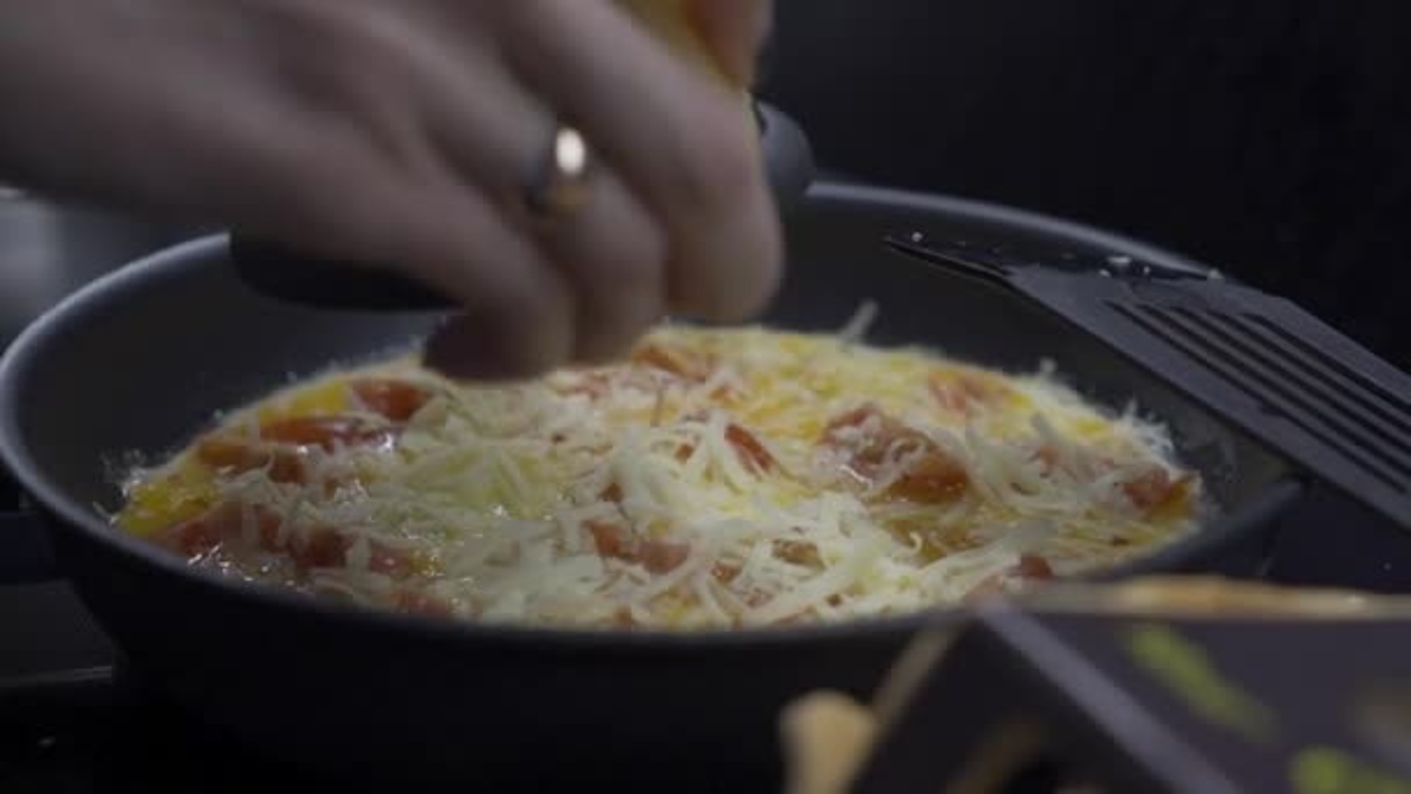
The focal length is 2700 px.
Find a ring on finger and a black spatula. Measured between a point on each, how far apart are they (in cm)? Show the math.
Ring on finger: pixel (560, 177), depth: about 45.9 cm
Black spatula: pixel (1226, 358), depth: about 54.7 cm
Difference across the image: about 13.3 cm
Depth difference = 54.7 - 45.9 = 8.8 cm
Distance = sqrt(difference across the image^2 + depth difference^2) = sqrt(13.3^2 + 8.8^2) = 15.9 cm
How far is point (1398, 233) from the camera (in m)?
0.792
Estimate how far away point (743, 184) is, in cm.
47.1
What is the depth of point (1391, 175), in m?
0.792
